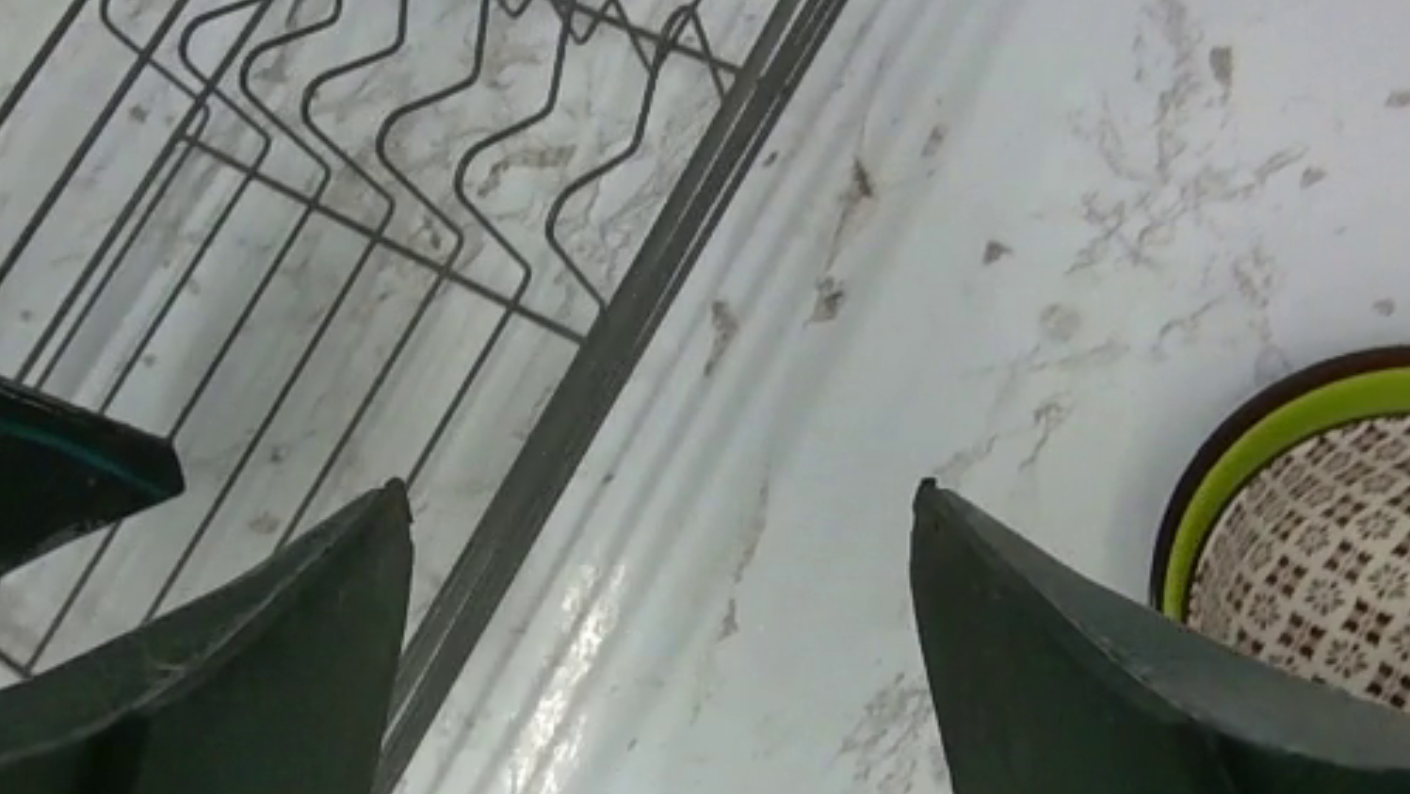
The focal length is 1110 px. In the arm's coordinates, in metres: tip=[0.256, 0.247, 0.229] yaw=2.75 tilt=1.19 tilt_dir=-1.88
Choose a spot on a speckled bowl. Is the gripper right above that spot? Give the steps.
Speckled bowl: pixel (1377, 538)
Spot straight below the gripper: (807, 638)
Offset right in the picture ≈ 0.158 m
Offset up in the picture ≈ 0.020 m
Picture right, in the arm's axes = (cos(yaw), sin(yaw)) = (cos(2.75), sin(2.75)) = (-0.924, 0.382)
Picture up, in the arm's axes = (-sin(yaw), cos(yaw)) = (-0.382, -0.924)
Move = offset right * picture right + offset up * picture up = 0.158 * (-0.924, 0.382) + 0.020 * (-0.382, -0.924) = (-0.154, 0.042) m
Target = tip + move = (0.256, 0.247) + (-0.154, 0.042) = (0.102, 0.289) m
Length of the move = sqrt((-0.154)^2 + 0.042^2) = 0.160 m
Lined up (within 0.02 m)? 0.160 >= 0.02, so no
